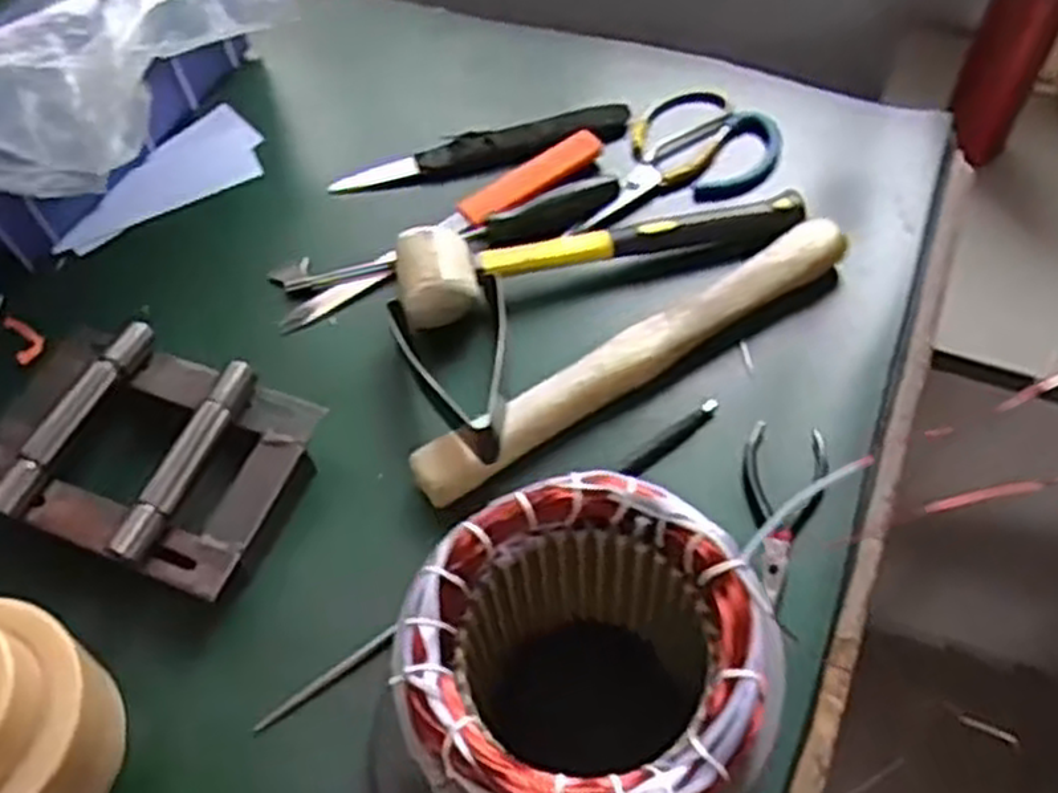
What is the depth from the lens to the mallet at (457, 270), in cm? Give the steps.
Edge pixels: (396, 262), (804, 218)
True span across the line of sight: about 28.3 cm
Span in the image = sqrt((804 - 396)^2 + (262 - 218)^2) = 410 px
Focal length: about 970 px
Distance from the camera = focal length * true span / span in the image = 970 * 28.3 / 410 = 67.0 cm
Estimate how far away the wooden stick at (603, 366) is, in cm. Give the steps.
Edge pixels: (416, 486), (841, 232)
True span across the line of sight: about 31.7 cm
Span in the image = sqrt((841 - 416)^2 + (486 - 232)^2) = 495 px
Distance from the camera = focal length * true span / span in the image = 970 * 31.7 / 495 = 62.1 cm
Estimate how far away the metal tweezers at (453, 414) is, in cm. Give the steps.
Edge pixels: (391, 299), (493, 462)
True span across the line of sight: about 12.2 cm
Span in the image = sqrt((493 - 391)^2 + (462 - 299)^2) = 192 px
Distance from the camera = focal length * true span / span in the image = 970 * 12.2 / 192 = 61.6 cm
